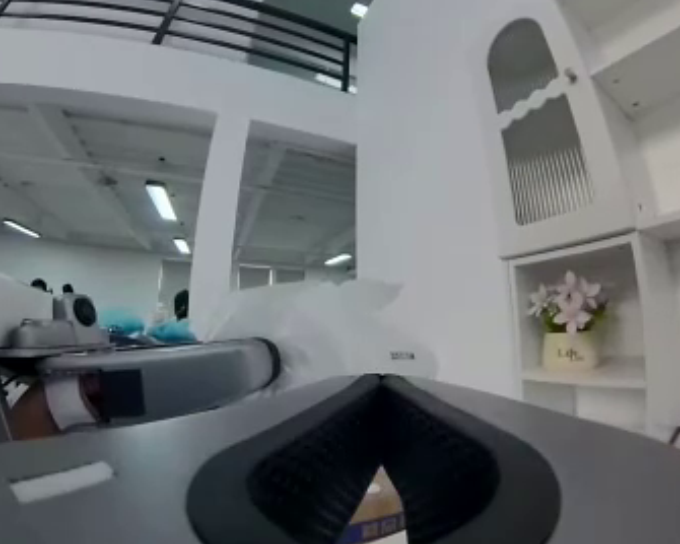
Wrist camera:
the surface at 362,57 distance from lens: 208cm
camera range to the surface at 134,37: 177cm
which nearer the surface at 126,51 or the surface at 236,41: the surface at 126,51
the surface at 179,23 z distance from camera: 187cm
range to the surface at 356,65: 235cm
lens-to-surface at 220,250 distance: 167cm
